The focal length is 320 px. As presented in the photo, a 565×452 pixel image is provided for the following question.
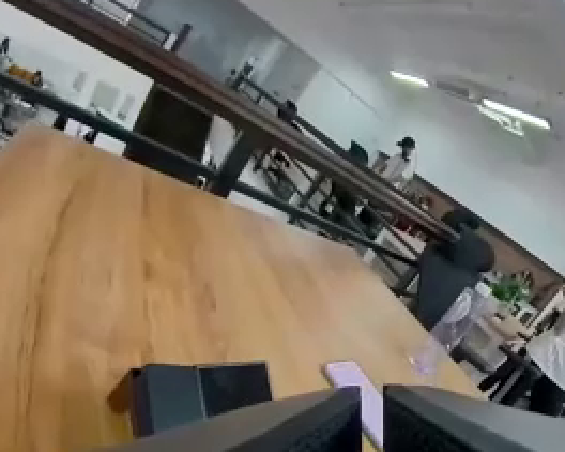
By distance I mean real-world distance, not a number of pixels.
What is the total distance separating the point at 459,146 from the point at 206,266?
558.9cm

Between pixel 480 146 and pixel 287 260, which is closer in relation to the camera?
pixel 287 260

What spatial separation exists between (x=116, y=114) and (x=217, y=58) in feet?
6.616

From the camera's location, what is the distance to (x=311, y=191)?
295.6 centimetres

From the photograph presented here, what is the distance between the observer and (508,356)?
122.6 cm

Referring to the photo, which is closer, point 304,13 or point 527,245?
point 527,245

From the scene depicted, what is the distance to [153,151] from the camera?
0.902 meters

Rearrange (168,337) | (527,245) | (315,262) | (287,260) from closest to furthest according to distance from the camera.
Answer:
(168,337), (287,260), (315,262), (527,245)

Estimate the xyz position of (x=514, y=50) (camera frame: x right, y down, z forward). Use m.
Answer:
(2.782, -2.312, 3.076)

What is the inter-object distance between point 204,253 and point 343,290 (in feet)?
1.198

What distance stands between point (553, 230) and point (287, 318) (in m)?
4.867

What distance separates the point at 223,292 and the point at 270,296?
9.9cm

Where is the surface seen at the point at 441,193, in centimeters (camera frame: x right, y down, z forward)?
(271.7, -57.7, 508.9)

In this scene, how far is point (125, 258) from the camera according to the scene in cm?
46.7

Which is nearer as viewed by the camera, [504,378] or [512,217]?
[504,378]

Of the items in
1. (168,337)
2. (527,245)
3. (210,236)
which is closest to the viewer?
(168,337)

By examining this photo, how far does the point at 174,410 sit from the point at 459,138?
593.1 cm

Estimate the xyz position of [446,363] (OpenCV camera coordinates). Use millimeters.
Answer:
(404, 362, 717)

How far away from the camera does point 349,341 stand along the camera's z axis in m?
0.594

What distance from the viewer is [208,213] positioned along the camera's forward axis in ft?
2.452

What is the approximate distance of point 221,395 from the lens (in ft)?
0.803

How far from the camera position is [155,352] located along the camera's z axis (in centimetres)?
36.0

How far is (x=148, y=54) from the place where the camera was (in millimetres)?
746
